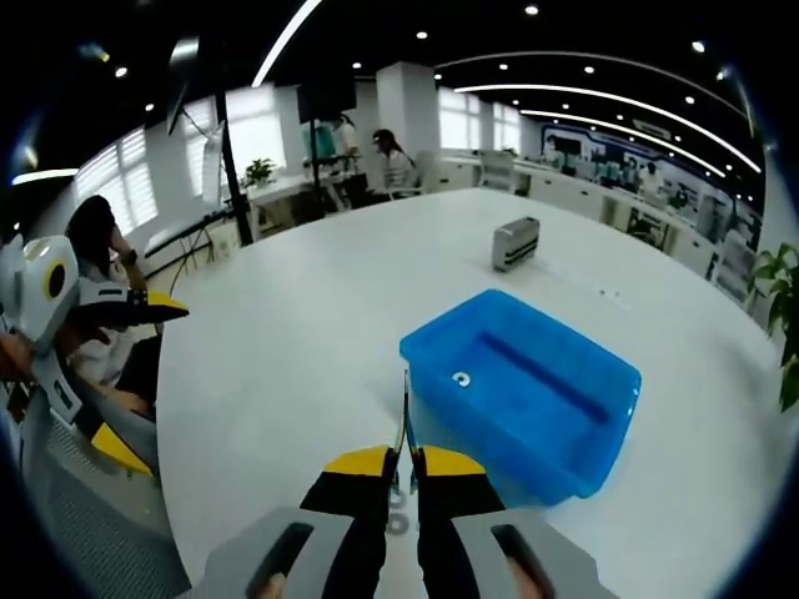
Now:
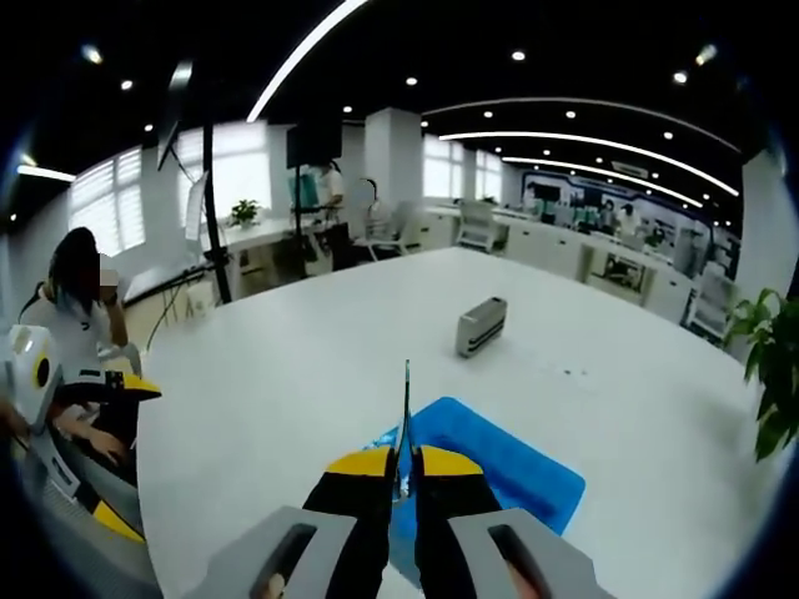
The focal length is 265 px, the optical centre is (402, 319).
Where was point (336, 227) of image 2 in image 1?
[355, 177]
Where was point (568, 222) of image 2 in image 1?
[590, 177]
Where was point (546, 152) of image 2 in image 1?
[565, 106]
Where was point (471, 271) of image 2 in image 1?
[497, 206]
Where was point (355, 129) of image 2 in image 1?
[366, 84]
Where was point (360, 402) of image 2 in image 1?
[398, 309]
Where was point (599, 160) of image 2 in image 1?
[620, 117]
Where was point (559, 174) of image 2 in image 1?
[579, 128]
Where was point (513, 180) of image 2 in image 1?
[532, 133]
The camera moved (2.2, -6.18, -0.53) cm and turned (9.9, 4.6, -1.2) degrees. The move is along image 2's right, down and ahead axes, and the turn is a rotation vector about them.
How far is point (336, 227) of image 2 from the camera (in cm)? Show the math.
Match in image 1: (355, 177)
Lens distortion: too large to triangulate
Depth ~ 234.5 cm
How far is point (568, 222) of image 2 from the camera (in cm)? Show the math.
Match in image 1: (590, 177)
Lens distortion: too large to triangulate
Depth ~ 424.3 cm
